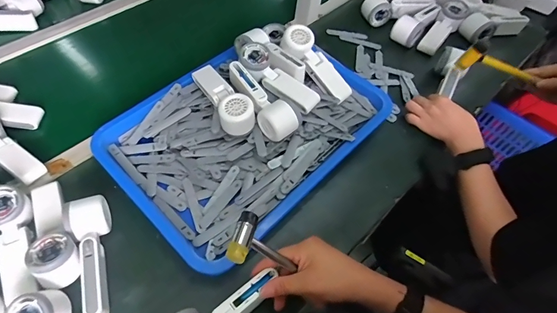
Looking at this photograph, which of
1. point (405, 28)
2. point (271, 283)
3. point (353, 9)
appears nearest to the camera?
point (271, 283)

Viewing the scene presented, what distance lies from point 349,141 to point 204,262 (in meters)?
0.307

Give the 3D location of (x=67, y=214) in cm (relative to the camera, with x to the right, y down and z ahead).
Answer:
(-29.2, 8.1, 45.6)

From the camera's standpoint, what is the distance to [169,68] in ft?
3.216

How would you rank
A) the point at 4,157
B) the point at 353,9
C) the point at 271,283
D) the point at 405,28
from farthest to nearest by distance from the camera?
the point at 353,9 → the point at 405,28 → the point at 4,157 → the point at 271,283

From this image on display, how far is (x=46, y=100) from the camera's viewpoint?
87.7 cm

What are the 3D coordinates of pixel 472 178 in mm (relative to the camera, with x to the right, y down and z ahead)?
(305, 34, 588)

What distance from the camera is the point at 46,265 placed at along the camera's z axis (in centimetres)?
42.0

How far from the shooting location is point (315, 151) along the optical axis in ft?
1.918

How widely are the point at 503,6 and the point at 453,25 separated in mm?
164

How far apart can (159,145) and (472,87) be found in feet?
2.183

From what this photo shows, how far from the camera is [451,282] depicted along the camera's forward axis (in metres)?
0.463

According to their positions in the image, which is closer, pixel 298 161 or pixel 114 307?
pixel 114 307

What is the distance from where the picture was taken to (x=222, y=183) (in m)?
0.560

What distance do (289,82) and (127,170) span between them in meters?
0.319

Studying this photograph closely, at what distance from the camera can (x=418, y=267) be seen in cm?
46.2

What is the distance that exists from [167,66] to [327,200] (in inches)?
25.67

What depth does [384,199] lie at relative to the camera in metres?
0.604

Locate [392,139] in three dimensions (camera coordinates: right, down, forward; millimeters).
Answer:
(210, -33, 672)

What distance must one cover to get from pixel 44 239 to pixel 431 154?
61.7 cm

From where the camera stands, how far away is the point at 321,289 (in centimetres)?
43.5

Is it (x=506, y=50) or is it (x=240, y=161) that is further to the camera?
(x=506, y=50)

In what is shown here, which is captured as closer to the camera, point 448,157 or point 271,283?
point 271,283
